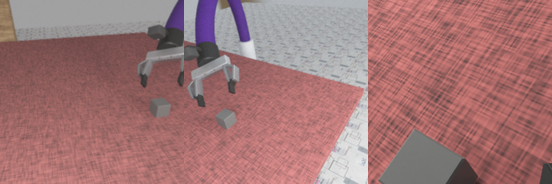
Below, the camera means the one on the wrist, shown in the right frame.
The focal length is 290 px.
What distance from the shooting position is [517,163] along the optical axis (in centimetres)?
19.7

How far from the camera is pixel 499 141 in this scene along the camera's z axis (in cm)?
20.7

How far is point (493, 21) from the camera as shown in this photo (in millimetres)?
265

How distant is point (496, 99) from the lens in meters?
0.23

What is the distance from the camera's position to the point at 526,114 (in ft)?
0.70

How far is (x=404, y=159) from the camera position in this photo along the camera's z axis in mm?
173

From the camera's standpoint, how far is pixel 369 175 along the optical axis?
21.7 cm

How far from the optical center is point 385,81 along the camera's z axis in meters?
0.26

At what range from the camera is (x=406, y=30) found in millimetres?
289

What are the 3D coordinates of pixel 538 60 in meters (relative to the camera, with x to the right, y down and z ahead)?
(0.058, -0.023, 0.233)
